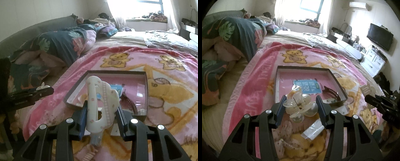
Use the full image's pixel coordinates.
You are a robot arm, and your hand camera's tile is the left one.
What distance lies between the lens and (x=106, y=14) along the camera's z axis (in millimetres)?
2219

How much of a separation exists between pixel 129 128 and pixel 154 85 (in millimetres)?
341

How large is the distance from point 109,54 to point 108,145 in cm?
62.8

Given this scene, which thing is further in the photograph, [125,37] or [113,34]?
[113,34]

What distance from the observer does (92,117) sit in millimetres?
95

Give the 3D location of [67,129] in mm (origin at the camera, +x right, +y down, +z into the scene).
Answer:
(-27, 41, 66)

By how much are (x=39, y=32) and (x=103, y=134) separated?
155.0cm

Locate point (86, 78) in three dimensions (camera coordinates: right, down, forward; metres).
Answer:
(-0.067, -0.012, 0.473)

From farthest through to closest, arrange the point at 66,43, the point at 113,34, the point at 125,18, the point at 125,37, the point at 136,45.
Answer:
the point at 125,18 > the point at 113,34 > the point at 125,37 > the point at 136,45 > the point at 66,43

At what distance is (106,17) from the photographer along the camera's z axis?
86.95 inches

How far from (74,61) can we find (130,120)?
1.981 feet

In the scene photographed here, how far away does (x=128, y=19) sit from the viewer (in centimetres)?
218.6

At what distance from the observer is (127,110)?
0.278 m

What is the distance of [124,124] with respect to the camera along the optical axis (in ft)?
0.241

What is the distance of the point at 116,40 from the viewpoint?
3.494 ft

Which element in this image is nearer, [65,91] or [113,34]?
[65,91]

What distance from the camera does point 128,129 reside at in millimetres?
69

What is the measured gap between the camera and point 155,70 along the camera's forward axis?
16.25 inches

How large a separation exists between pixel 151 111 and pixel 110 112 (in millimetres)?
234

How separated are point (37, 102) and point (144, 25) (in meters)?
2.922

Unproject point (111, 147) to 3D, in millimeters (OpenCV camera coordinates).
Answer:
(31, 177, 190)

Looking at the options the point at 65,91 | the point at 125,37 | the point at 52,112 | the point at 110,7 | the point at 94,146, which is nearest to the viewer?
the point at 94,146

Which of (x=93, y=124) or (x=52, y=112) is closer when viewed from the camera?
(x=93, y=124)
